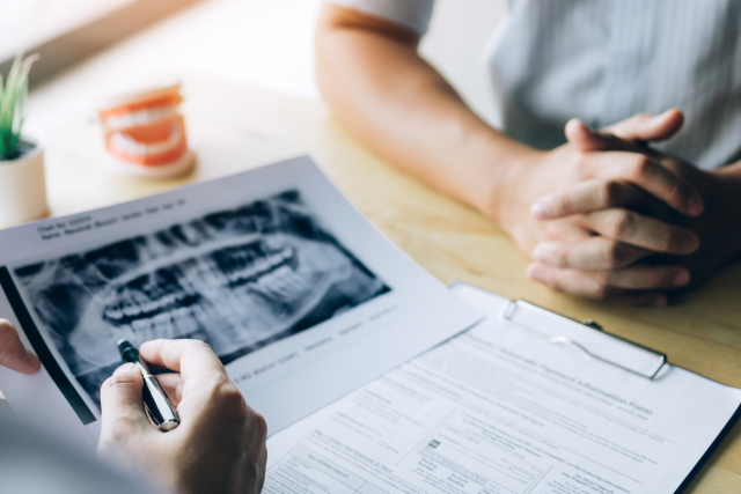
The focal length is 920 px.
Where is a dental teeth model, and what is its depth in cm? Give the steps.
Location: (147, 133)
Edge pixels: (120, 96), (177, 175)
Apparent span = sqrt((177 - 120)^2 + (175 - 96)^2) = 97 px
Physical span: about 7.6 cm
Depth = focal length * physical span / apparent span = 920 * 7.6 / 97 = 72.1 cm
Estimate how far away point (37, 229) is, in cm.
57.1
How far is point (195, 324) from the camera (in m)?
0.552
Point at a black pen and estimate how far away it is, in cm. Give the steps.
Location: (151, 390)
Edge pixels: (122, 338), (171, 429)
Apparent span = sqrt((171 - 122)^2 + (429 - 338)^2) = 103 px
Physical span: about 5.1 cm
Depth = focal length * physical span / apparent span = 920 * 5.1 / 103 = 45.6 cm
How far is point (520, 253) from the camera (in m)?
0.661
